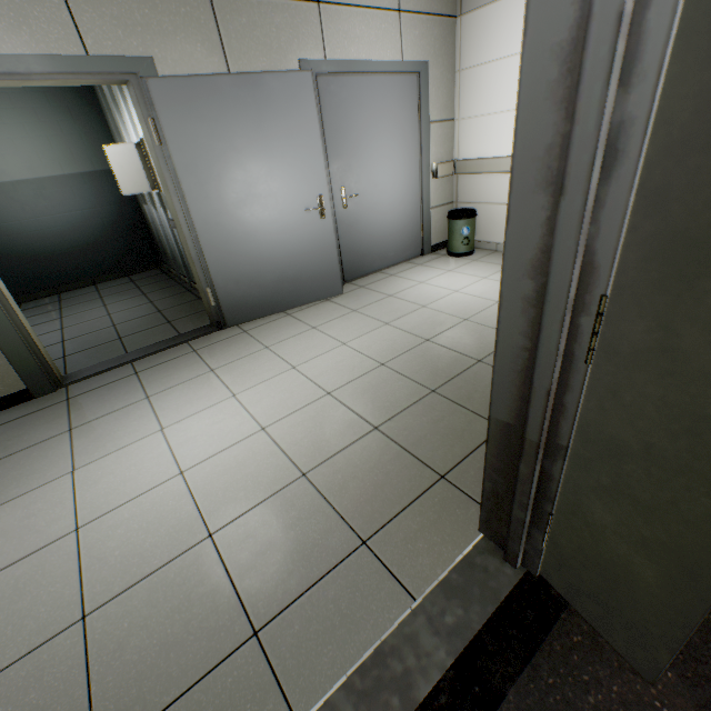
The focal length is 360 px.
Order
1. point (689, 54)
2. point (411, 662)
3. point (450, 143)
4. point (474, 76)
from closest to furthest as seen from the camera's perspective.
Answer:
point (689, 54) → point (411, 662) → point (474, 76) → point (450, 143)

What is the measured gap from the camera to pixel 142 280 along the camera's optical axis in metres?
5.77

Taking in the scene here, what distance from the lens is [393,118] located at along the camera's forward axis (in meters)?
4.05

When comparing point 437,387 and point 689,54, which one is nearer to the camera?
point 689,54

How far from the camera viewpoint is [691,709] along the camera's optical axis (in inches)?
38.6

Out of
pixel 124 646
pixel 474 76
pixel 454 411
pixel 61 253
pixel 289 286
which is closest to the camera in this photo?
pixel 124 646

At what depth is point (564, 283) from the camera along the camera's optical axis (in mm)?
792

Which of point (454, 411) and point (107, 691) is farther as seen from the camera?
point (454, 411)

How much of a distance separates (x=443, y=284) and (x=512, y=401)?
3116mm

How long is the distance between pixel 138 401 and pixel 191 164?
1943 millimetres

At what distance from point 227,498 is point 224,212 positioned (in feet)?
8.11

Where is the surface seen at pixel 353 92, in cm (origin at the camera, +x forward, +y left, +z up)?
(366, 2, 271)

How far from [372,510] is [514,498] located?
68cm

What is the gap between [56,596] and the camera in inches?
57.7

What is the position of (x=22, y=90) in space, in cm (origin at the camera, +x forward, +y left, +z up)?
(475, 444, 354)

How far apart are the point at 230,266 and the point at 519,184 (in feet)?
9.92

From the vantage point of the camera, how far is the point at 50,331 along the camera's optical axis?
420 centimetres

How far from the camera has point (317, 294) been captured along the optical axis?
154 inches

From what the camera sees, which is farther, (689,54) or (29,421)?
(29,421)

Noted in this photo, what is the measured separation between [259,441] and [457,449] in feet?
3.74

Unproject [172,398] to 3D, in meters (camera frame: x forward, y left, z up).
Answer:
(2.65, 1.36, -0.32)

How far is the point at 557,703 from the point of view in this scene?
1021 millimetres

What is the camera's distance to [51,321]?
4.52 m
